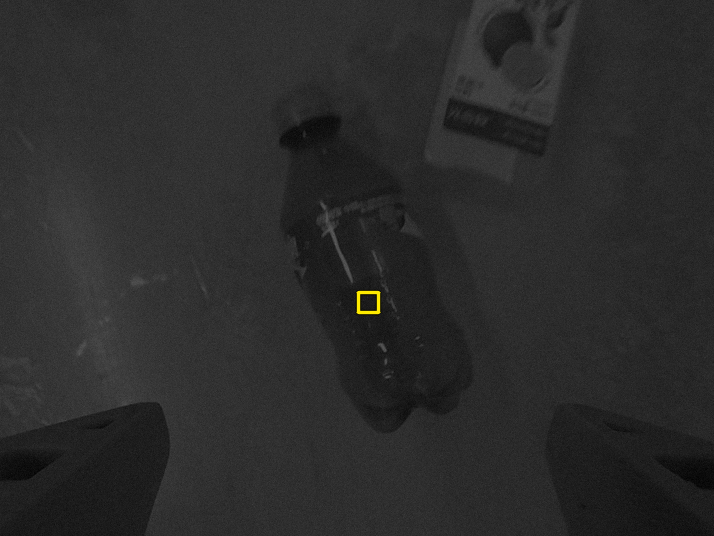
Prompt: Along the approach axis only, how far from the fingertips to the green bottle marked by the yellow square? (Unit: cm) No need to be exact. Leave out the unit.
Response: 9

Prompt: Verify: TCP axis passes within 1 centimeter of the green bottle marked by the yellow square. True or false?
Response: false

